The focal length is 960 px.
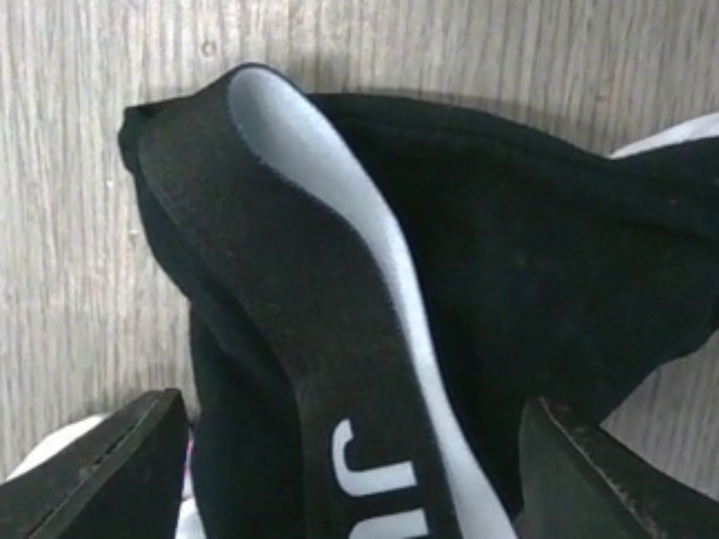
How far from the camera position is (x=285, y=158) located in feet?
0.472

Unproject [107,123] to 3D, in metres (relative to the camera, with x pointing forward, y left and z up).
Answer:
(0.180, 0.047, 0.027)

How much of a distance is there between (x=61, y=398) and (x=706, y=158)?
13.2cm

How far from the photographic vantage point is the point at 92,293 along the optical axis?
0.622 feet

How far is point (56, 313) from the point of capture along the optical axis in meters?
0.192

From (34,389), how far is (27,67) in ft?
0.213

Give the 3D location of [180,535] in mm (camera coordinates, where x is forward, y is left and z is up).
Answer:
(177, 33, -50)

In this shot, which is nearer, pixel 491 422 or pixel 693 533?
pixel 693 533

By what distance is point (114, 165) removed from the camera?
0.182m

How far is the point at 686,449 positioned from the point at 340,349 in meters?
0.078

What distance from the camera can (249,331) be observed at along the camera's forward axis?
14.9cm

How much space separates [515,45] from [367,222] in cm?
4.5

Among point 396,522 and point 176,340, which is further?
point 176,340

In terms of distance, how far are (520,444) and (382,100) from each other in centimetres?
6.1

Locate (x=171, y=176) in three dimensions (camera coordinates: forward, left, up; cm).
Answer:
(14.6, 2.8, 1.4)

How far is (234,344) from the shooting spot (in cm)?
15.1

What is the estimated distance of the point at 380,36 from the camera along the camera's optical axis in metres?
0.169

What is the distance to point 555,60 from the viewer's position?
0.167m

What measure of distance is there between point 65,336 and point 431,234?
8.2 cm

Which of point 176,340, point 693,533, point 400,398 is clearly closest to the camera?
point 693,533

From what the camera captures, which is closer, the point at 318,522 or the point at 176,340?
the point at 318,522

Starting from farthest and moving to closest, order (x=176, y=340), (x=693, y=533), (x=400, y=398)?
(x=176, y=340)
(x=400, y=398)
(x=693, y=533)

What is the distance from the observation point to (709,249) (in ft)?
0.503
